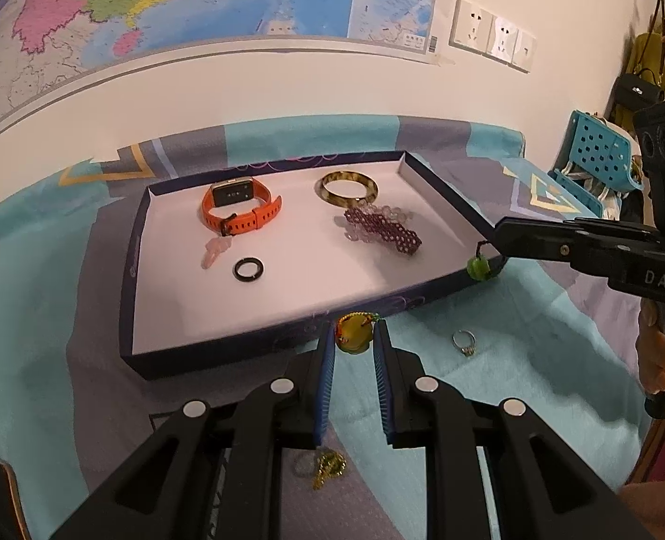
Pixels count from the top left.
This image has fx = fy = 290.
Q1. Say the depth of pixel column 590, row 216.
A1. 345 mm

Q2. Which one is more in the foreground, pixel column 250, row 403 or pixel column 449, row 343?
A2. pixel column 250, row 403

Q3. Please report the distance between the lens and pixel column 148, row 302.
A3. 181 mm

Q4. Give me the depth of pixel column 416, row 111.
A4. 404 mm

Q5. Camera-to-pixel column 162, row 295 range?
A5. 187 mm

